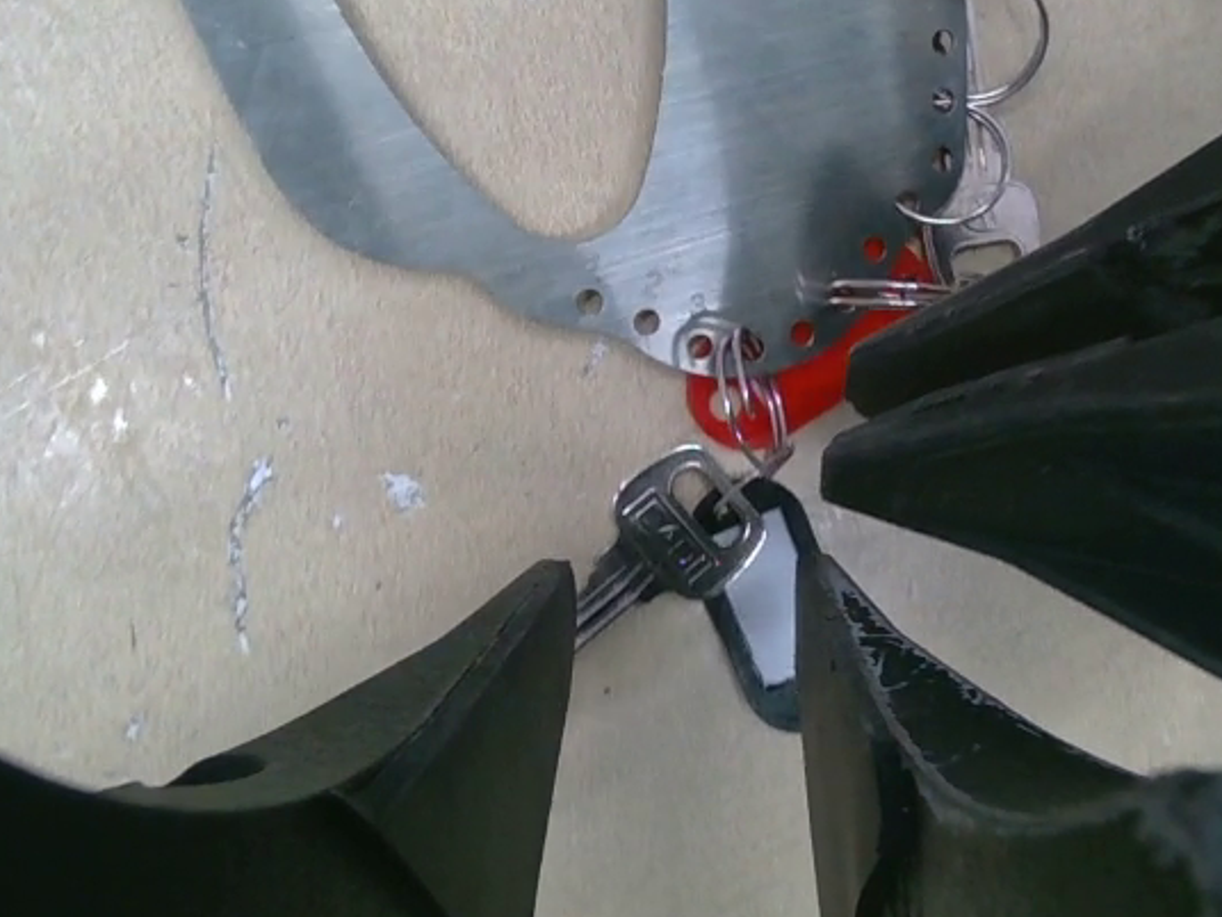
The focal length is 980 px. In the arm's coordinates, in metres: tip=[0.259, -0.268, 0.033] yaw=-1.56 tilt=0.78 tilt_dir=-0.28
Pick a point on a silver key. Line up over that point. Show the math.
Silver key: pixel (680, 530)
Spot straight below the gripper: (662, 550)
Error right in the picture ≈ 0.003 m
Error up in the picture ≈ 0.004 m
Picture right, in the arm's axes = (cos(yaw), sin(yaw)) = (cos(-1.56), sin(-1.56)) = (0.011, -1.000)
Picture up, in the arm's axes = (-sin(yaw), cos(yaw)) = (1.000, 0.011)
Move = error right × picture right + error up × picture up = 0.003 × (0.011, -1.000) + 0.004 × (1.000, 0.011) = (0.004, -0.003) m
Target = tip + move = (0.259, -0.268) + (0.004, -0.003) = (0.263, -0.271) m
Length of the move = √(0.004² + (-0.003)²) = 0.005 m
Already lined up (within 0.02 m)? 0.005 < 0.02, so yes
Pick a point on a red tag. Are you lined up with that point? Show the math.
Red tag: pixel (792, 395)
Spot straight below the gripper: (662, 550)
Error right in the picture ≈ 0.022 m
Error up in the picture ≈ 0.026 m
Picture right, in the arm's axes = (cos(yaw), sin(yaw)) = (cos(-1.56), sin(-1.56)) = (0.011, -1.000)
Picture up, in the arm's axes = (-sin(yaw), cos(yaw)) = (1.000, 0.011)
Move = error right × picture right + error up × picture up = 0.022 × (0.011, -1.000) + 0.026 × (1.000, 0.011) = (0.026, -0.022) m
Target = tip + move = (0.259, -0.268) + (0.026, -0.022) = (0.285, -0.290) m
Length of the move = √(0.026² + (-0.022)²) = 0.034 m
Lined up (within 0.02 m)? 0.034 ≥ 0.02, so no
